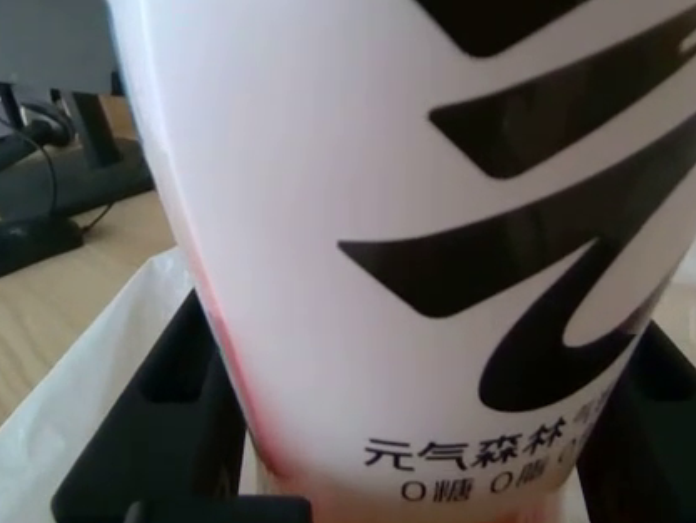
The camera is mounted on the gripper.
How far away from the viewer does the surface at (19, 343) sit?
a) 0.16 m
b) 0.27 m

b

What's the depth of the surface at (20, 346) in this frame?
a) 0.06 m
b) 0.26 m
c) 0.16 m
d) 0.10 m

b

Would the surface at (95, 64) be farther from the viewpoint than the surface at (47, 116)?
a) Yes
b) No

b

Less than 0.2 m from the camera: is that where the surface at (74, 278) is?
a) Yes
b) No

b

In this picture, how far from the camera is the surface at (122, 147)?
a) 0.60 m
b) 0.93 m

a

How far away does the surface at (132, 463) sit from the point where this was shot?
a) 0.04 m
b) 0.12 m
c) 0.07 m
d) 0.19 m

c

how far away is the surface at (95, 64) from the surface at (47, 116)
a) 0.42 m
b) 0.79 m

a

